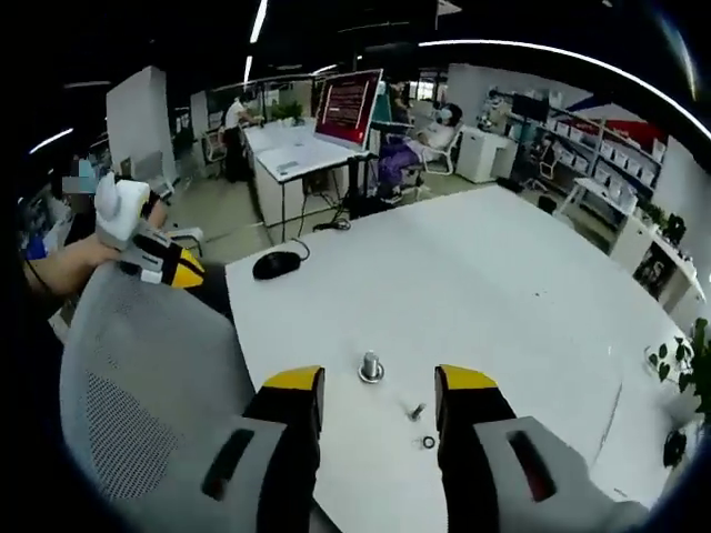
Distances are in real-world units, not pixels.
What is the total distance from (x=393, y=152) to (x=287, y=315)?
2.041 m

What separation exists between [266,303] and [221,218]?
2417 mm

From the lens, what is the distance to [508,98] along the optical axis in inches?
122.22

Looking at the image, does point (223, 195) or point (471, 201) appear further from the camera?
point (223, 195)

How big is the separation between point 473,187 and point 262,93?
419.6 centimetres

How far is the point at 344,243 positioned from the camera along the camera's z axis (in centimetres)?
58.1

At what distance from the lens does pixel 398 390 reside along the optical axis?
30.9 cm

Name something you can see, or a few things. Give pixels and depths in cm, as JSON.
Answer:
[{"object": "loose washer", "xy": [429, 443], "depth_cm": 24.3}, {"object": "small bolt", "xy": [414, 411], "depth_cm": 26.0}]

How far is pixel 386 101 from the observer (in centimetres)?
170.2

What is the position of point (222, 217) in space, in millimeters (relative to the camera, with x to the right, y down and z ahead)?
(-1681, -546, 2253)

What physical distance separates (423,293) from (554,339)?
1.011 ft

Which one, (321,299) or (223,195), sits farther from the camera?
(223,195)

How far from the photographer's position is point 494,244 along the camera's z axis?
1.970 feet

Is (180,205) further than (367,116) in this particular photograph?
Yes

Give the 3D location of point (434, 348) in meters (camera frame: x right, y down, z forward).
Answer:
(0.107, 0.139, 0.364)

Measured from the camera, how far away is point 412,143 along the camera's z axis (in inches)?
81.54

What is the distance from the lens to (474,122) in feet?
12.134

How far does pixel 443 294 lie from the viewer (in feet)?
1.494
